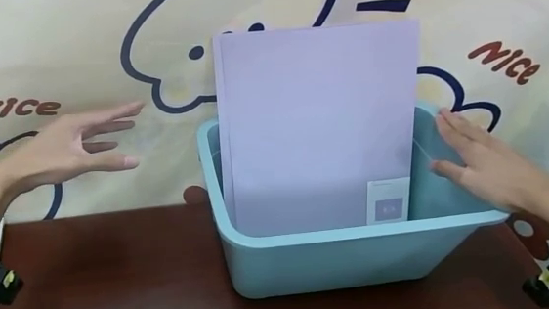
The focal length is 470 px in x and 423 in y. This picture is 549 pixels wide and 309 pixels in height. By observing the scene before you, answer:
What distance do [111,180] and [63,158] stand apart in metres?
0.245

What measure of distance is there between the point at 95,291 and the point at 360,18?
1.674ft

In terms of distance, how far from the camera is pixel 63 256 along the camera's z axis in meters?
0.605

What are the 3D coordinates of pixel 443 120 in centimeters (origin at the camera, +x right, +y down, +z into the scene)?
(20.7, -4.5, 63.7)

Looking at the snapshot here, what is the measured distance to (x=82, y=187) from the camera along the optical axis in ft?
2.117

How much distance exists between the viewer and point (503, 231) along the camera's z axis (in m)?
0.732

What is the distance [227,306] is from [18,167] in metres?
0.328

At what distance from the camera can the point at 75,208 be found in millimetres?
656

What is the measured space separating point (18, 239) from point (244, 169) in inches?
13.75

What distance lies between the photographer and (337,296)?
2.038ft

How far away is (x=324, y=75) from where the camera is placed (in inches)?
24.37

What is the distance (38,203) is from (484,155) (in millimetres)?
581

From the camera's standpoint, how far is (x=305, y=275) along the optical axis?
56.0cm

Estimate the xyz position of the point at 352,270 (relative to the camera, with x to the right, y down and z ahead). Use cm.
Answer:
(9.3, 15.7, 57.8)

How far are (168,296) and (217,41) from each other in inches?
14.36

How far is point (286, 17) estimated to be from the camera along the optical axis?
0.593m

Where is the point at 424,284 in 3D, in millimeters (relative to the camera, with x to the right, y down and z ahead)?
(195, 192, 649)

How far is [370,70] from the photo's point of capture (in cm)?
62.7
